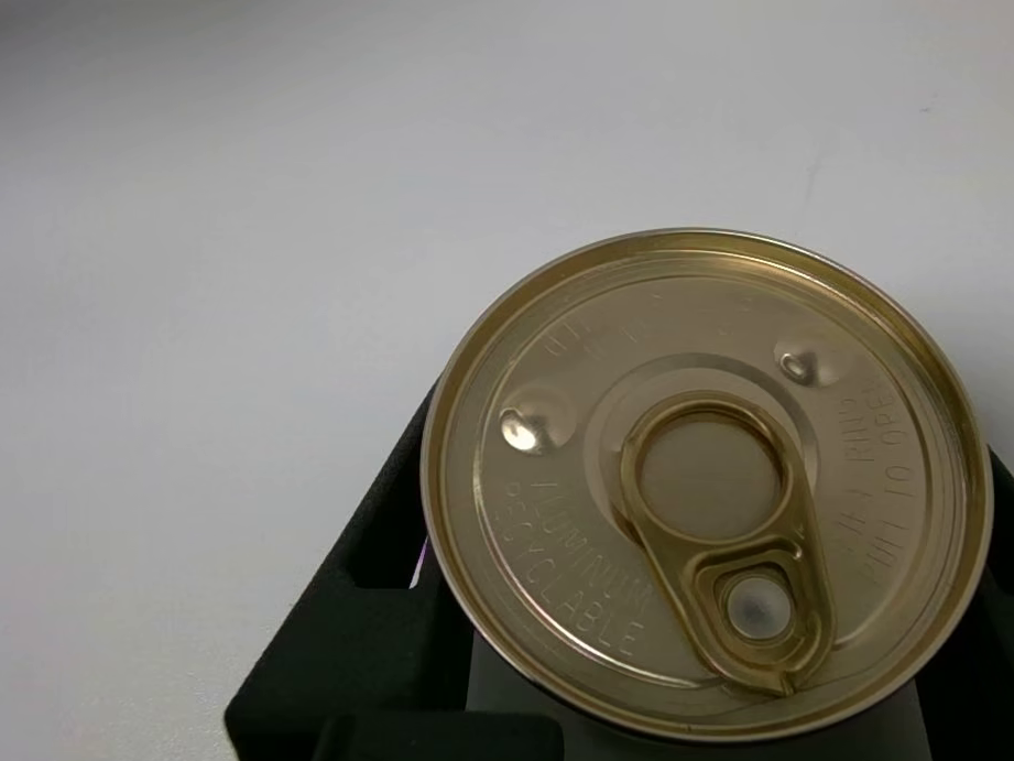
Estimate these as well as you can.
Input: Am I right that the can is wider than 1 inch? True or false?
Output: true
